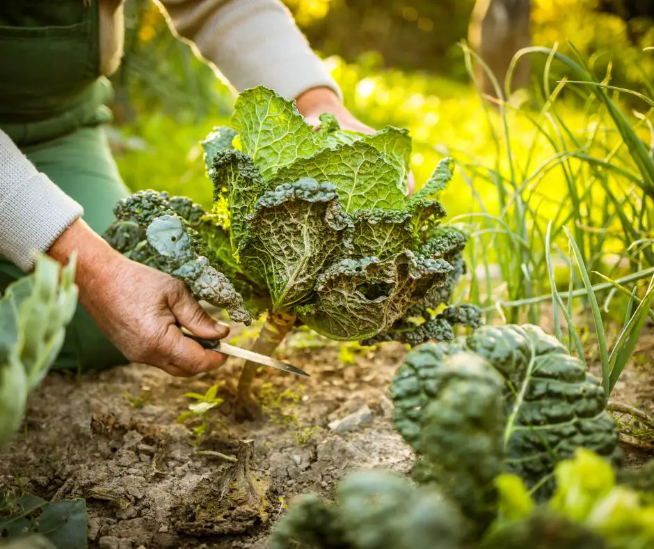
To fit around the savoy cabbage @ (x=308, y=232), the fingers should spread 26.5 cm.
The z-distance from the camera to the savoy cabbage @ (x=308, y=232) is 69.9 cm.
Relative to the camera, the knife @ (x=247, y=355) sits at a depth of 73.9 cm.
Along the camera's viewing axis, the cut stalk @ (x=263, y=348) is 79.6 cm out.
